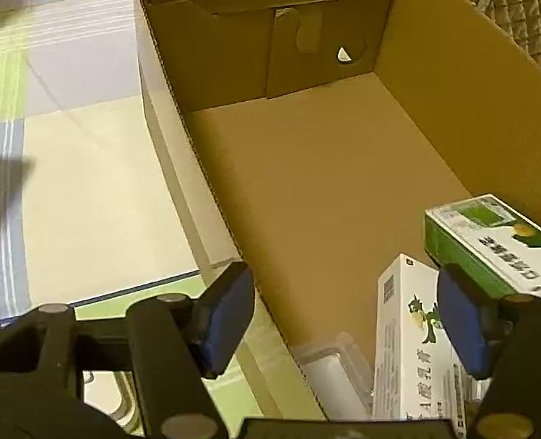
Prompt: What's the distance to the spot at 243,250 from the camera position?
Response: about 13.8 inches

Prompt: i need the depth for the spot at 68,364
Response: about 3.3 inches

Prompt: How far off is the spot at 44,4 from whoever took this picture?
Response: about 19.4 inches

